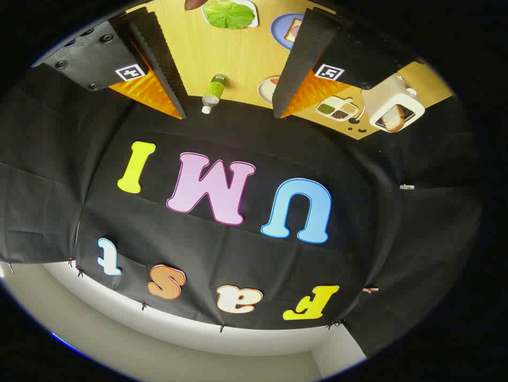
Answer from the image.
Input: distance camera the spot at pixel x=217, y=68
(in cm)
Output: 47.5
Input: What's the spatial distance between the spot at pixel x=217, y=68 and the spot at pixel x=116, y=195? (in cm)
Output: 80.2
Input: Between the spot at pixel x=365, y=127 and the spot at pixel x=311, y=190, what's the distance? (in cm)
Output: 45.6
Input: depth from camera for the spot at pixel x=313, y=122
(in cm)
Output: 80.4
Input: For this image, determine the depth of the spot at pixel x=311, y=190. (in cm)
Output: 77.5
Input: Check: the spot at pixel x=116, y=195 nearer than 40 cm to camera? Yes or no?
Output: no
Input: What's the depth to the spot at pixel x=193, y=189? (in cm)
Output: 71.1
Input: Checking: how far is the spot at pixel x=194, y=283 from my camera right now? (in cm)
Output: 69.3
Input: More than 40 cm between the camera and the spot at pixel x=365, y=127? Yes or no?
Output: yes
